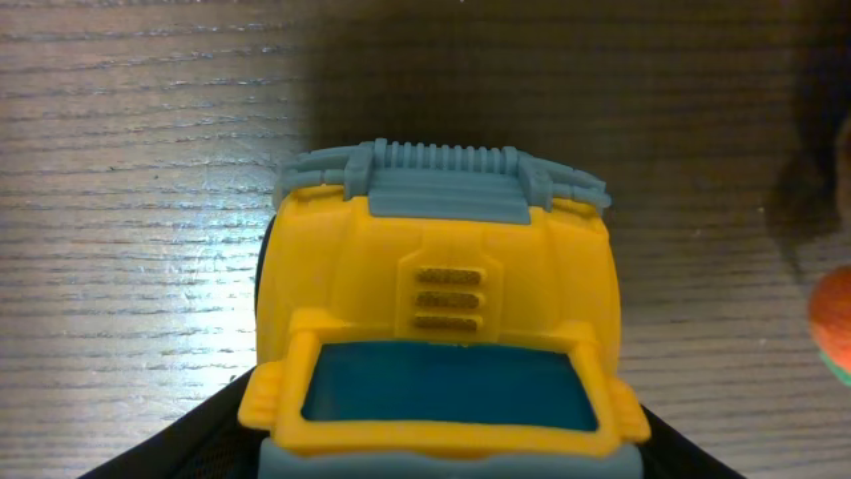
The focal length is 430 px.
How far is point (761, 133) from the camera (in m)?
0.10
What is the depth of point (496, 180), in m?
0.07
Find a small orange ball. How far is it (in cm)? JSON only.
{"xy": [831, 294], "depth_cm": 8.5}
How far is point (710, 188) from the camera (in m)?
0.10
